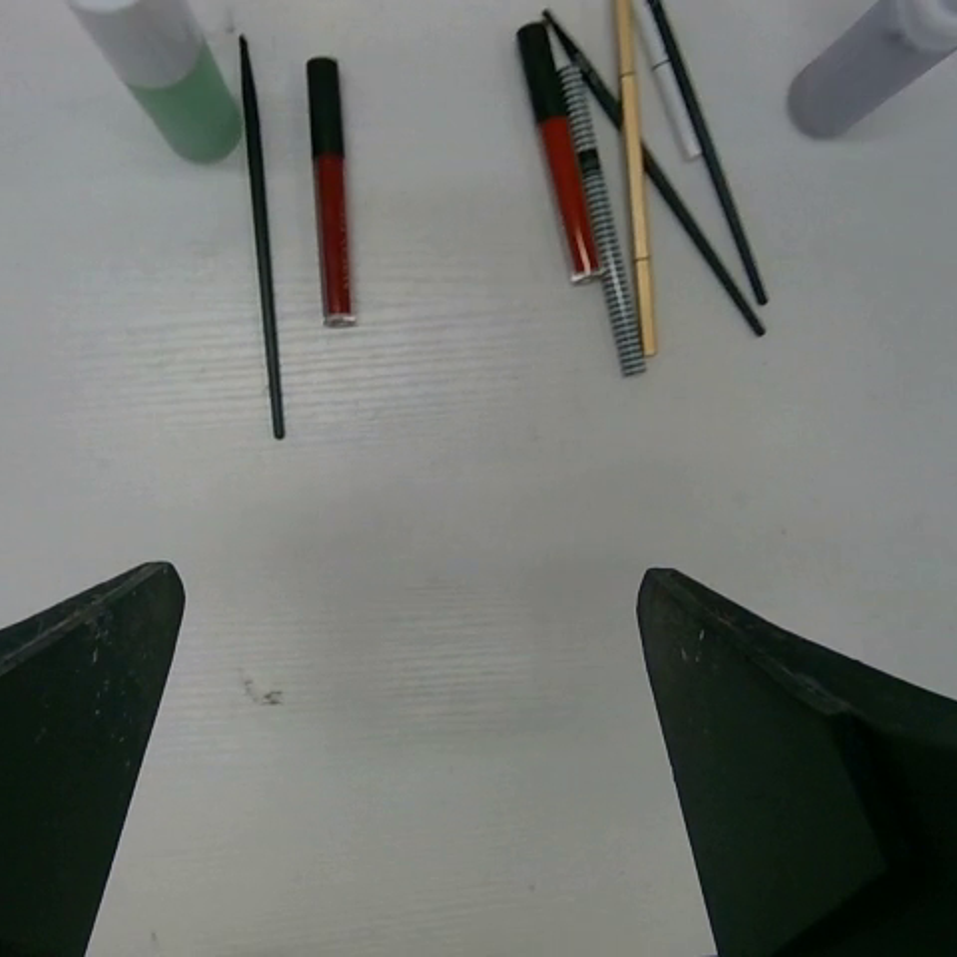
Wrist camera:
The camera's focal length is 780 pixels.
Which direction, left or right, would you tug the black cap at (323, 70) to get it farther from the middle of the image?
left
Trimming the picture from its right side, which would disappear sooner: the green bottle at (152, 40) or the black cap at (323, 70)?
the black cap
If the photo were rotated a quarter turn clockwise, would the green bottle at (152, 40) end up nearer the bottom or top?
top
